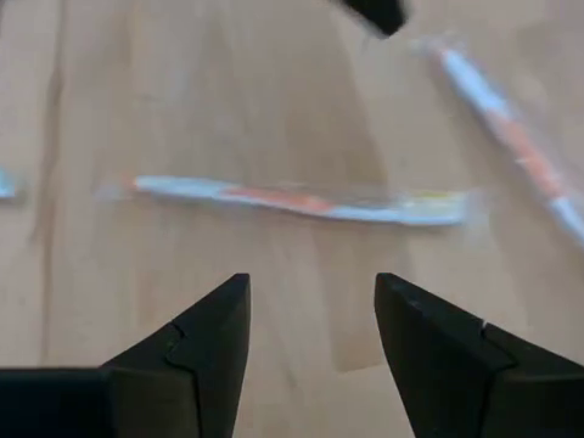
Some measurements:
Prompt: Order the spot at pixel (526, 271) and the spot at pixel (490, 84) by distance to the camera: which is closest?
A. the spot at pixel (526, 271)
B. the spot at pixel (490, 84)
Response: A.

Prompt: How much distance separates the camera from the orange handle at (302, 200)?
A. 215 millimeters
B. 314 millimeters
Response: A.

Prompt: Find the depth of the spot at pixel (89, 314).
A. 95 millimeters
B. 195 millimeters
Response: B.

Prompt: Find the real distance, not the image one, between the spot at pixel (503, 147) and the orange handle at (302, 200).
A. 44 millimeters
B. 118 millimeters
C. 195 millimeters
D. 72 millimeters
Response: B.

Prompt: Tell me the distance between the spot at pixel (490, 84) and the spot at pixel (330, 142).
A. 222 millimeters
B. 106 millimeters
C. 51 millimeters
Response: B.

Prompt: Is it the spot at pixel (376, 263) or the spot at pixel (34, 76) that's farther from the camera?
A. the spot at pixel (34, 76)
B. the spot at pixel (376, 263)
Response: A.

Prompt: How far from the camera would you say the spot at pixel (503, 147) is?
A. 108 millimeters
B. 227 millimeters
Response: B.

Prompt: Distance of the spot at pixel (330, 142) from the lens?
A. 434 millimeters
B. 230 millimeters
Response: B.

